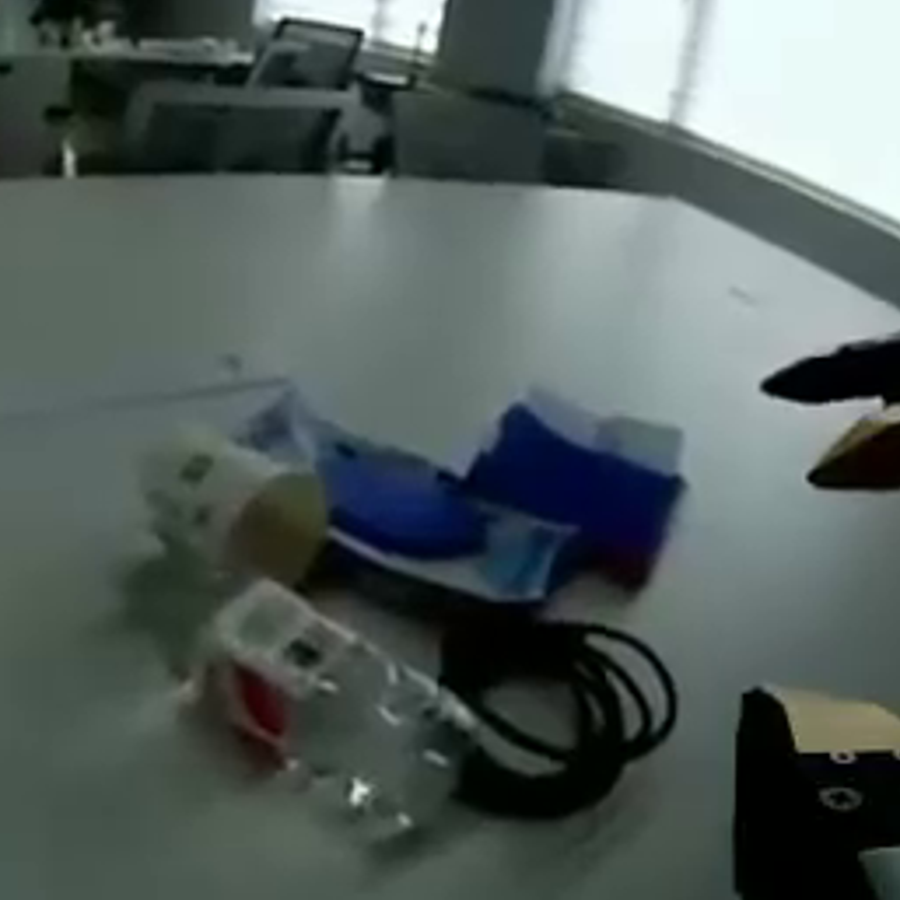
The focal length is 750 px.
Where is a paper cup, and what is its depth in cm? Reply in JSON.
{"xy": [229, 509], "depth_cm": 34.5}
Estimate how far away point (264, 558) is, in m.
0.351
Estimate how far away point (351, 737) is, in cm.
27.4
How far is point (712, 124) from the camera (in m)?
2.251
